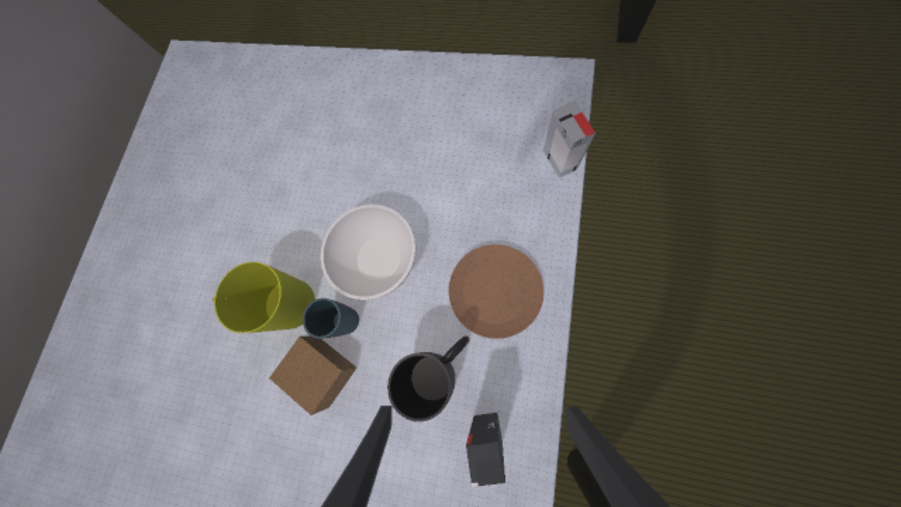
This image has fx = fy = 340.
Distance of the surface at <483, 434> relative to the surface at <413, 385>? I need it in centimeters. 14.9
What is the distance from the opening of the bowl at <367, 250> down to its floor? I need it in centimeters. 5.1
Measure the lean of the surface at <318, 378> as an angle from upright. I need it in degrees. 90
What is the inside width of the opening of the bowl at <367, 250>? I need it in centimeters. 13.2
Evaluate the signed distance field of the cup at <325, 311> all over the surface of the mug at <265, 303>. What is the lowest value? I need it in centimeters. 2.6
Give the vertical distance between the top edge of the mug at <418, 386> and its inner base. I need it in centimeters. 9.2
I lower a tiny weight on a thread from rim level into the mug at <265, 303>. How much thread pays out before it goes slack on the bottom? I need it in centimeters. 9.5
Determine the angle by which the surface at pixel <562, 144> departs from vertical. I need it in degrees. 0
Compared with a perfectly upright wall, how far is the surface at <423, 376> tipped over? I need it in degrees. 90
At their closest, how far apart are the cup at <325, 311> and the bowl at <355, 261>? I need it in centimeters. 1.2
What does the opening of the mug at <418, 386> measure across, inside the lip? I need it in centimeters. 7.1
